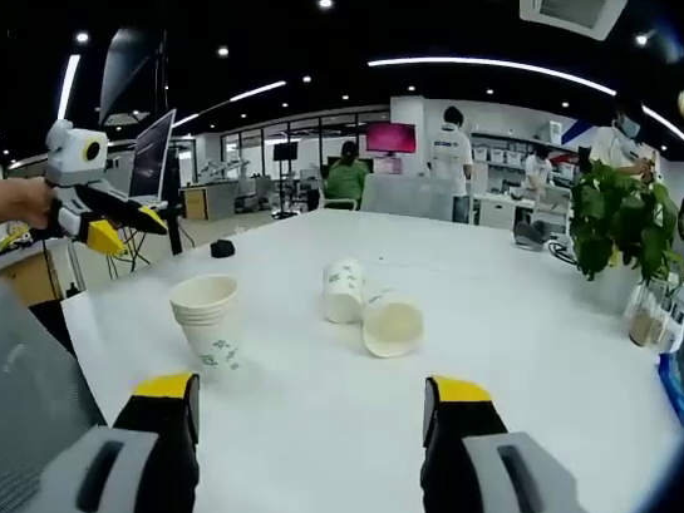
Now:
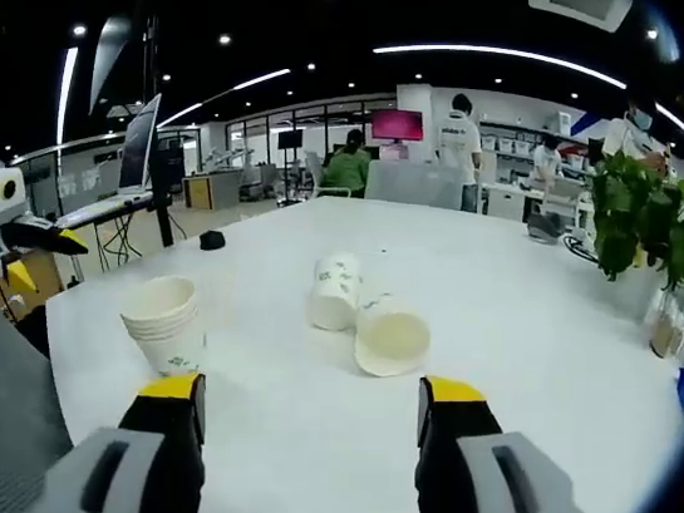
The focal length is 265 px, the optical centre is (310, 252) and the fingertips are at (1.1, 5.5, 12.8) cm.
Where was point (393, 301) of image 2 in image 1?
[393, 294]
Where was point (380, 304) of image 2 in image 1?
[383, 298]
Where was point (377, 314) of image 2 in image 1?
[381, 305]
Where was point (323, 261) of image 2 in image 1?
[332, 266]
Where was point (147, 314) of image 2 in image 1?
[196, 303]
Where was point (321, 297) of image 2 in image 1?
[333, 295]
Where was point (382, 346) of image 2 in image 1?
[385, 333]
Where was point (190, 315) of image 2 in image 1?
[232, 306]
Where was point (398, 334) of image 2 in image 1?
[398, 321]
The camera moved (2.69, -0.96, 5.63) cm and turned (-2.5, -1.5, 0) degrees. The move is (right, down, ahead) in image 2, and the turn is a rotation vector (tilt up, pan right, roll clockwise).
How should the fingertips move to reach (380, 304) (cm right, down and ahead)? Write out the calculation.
In image 1: (383, 298)
Lens distortion: small
Corrected for the turn = (383, 298) rotated by (2.5, 1.5, 0) degrees = (390, 286)
Parallax in y = 286 − 304 = -18 px
Pixels from centre = 286 − 252 = 34 px
Depth = (focal length × move down − pixels from centre × move ahead) ÷ parallax = (265 × (-0.96) − 34 × 5.63) ÷ (-18) = (-254.4 − 191.42) ÷ (-18) = -445.82 ÷ (-18) = 24.8 cm
Right of the camera ≈ 6.8 cm
Down from the camera ≈ 5.0 cm
Offset = (right, down, depth) − fingertips = (6.8, 5.0, 24.8) − (1.1, 5.5, 12.8) = (5.7, -0.5, 12.0) cm
Between the fingers? no
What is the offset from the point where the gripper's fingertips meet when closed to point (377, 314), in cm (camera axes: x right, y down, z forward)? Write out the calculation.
In image 1: (381, 305)
Lens distortion: small
Corrected for the turn = (381, 305) rotated by (2.5, 1.5, 0) degrees = (388, 293)
Parallax in y = 293 − 314 = -21 px
Pixels from centre = 293 − 252 = 41 px
Depth = (focal length × move down − pixels from centre × move ahead) ÷ parallax = (265 × (-0.96) − 41 × 5.63) ÷ (-21) = (-254.4 − 230.83) ÷ (-21) = -485.23 ÷ (-21) = 23.1 cm
Right of the camera ≈ 6.1 cm
Down from the camera ≈ 5.6 cm
Offset = (right, down, depth) − fingertips = (6.1, 5.6, 23.1) − (1.1, 5.5, 12.8) = (5.0, 0.1, 10.3) cm
Between the fingers? no
